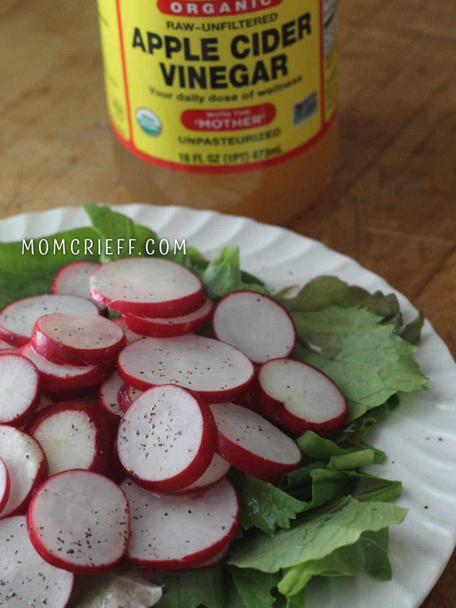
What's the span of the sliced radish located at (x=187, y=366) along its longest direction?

0.038 meters

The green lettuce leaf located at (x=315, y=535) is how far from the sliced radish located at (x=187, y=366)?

0.063 meters

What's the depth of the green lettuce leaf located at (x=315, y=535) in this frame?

0.322 meters

